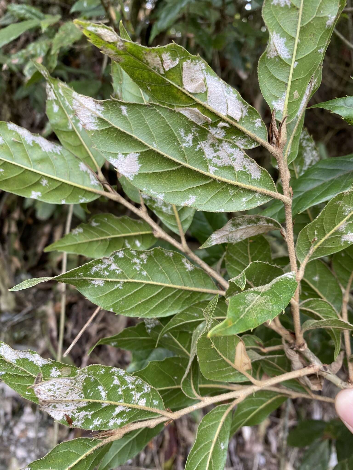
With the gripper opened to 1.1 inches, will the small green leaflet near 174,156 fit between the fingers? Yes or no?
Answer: no
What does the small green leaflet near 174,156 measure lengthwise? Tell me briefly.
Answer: 4.3 inches, roughly.
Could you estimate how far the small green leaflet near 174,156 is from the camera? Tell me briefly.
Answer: The small green leaflet near 174,156 sits about 8.2 inches away.
